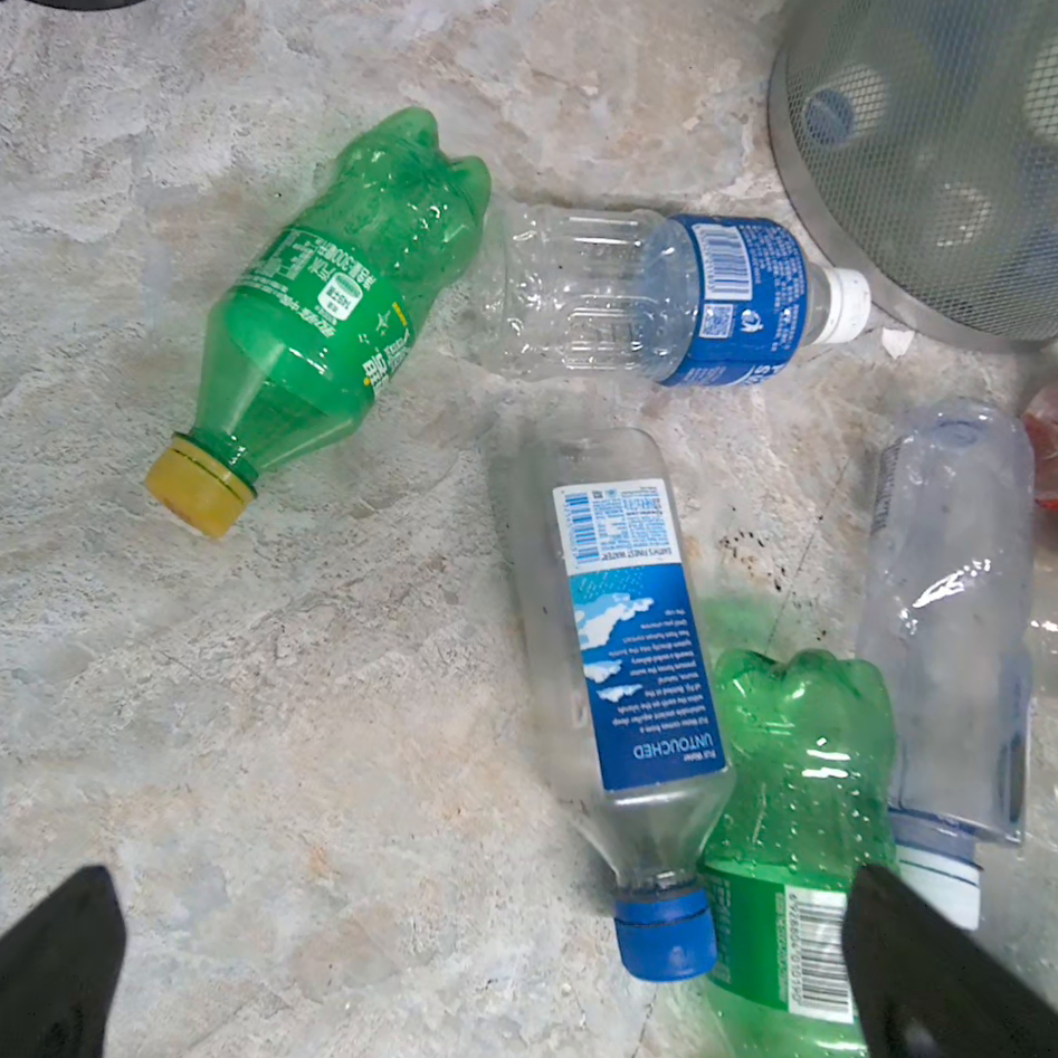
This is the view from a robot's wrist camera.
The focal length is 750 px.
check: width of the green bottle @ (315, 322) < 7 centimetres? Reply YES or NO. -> YES
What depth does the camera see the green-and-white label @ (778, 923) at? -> roughly 22.5 centimetres
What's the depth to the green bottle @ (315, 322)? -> roughly 24.0 centimetres
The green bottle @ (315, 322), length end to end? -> roughly 15.3 centimetres
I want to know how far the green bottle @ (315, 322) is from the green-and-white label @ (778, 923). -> roughly 22.2 centimetres
